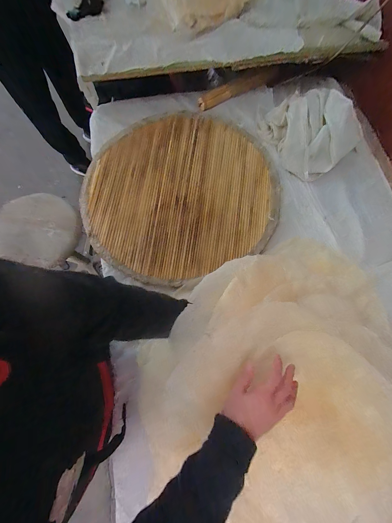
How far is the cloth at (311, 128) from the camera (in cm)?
66.0
